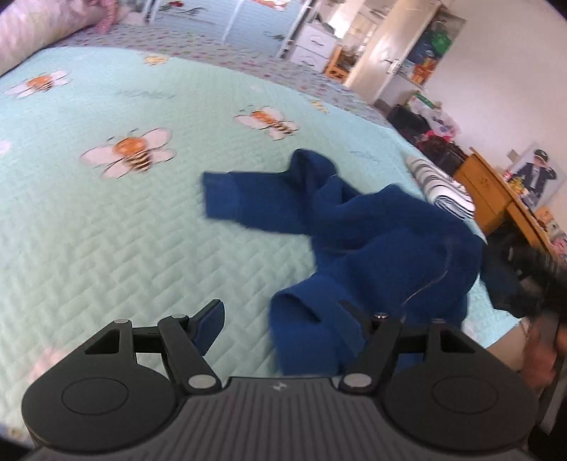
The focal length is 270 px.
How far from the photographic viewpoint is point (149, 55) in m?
0.603

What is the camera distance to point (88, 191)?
244mm

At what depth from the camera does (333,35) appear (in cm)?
189.4

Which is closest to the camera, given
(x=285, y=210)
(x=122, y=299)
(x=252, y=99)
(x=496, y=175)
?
(x=122, y=299)

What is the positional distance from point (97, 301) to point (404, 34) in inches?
128.52

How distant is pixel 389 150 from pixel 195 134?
717mm

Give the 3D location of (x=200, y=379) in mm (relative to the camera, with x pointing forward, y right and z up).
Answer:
(60, -21, -36)

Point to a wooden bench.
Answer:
(496, 198)

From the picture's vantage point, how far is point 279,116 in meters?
0.608

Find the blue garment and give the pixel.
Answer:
(376, 241)

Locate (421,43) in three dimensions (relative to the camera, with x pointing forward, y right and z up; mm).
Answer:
(1894, 1507, 2093)

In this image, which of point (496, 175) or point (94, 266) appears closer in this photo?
point (94, 266)

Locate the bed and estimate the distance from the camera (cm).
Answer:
(106,227), 22.9 cm

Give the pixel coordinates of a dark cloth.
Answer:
(389,254)

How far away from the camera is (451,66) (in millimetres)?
1767

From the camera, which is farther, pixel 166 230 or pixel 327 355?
pixel 166 230

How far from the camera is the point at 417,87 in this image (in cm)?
215.2

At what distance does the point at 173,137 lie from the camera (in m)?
0.373

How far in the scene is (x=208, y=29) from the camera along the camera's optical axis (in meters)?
1.652

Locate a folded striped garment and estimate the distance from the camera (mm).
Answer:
(439, 184), 668 mm

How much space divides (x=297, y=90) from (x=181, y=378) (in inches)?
40.85

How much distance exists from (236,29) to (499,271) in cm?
246.6
